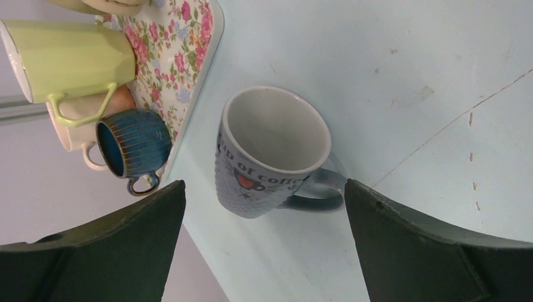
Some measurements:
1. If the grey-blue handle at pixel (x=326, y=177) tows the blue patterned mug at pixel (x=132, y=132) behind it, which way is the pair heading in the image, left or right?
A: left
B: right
B
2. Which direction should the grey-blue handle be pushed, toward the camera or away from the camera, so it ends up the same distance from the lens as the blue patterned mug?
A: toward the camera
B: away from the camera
B
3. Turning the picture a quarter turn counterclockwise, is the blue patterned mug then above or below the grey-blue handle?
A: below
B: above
A
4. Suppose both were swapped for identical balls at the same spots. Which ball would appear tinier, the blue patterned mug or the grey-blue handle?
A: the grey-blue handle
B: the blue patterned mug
B
